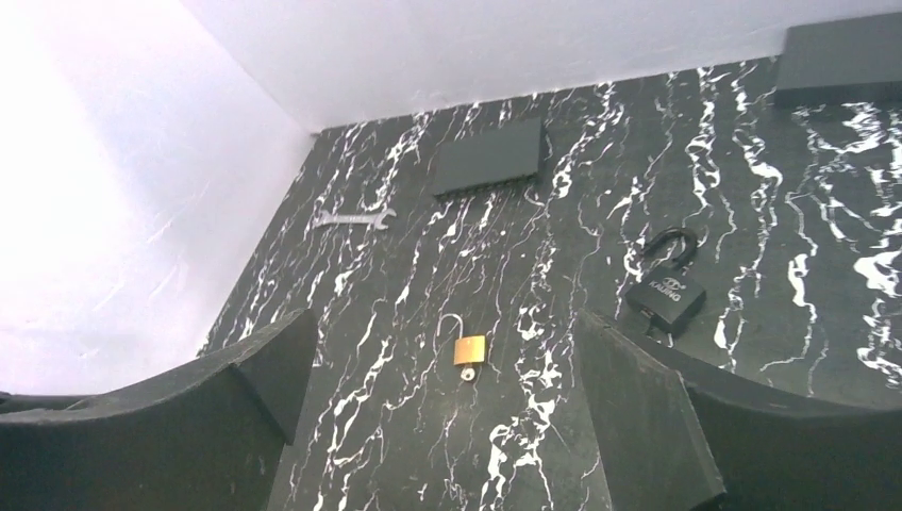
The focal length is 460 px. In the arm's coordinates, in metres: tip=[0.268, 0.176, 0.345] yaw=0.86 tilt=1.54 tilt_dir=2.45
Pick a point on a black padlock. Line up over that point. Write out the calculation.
Black padlock: at (667, 299)
Spot straight below the gripper: (627, 495)
Error right in the picture ~ 0.078 m
Error up in the picture ~ 0.150 m
Picture right, in the arm's axes = (cos(yaw), sin(yaw)) = (cos(0.86), sin(0.86)) = (0.652, 0.758)
Picture up, in the arm's axes = (-sin(yaw), cos(yaw)) = (-0.758, 0.652)
Move = error right * picture right + error up * picture up = 0.078 * (0.652, 0.758) + 0.150 * (-0.758, 0.652) = (-0.063, 0.157) m
Goal = tip + move = (0.268, 0.176) + (-0.063, 0.157) = (0.205, 0.333) m
Length of the move = sqrt((-0.063)**2 + 0.157**2) = 0.169 m
Lined up already (within 0.02 m)? 0.169 >= 0.02, so no
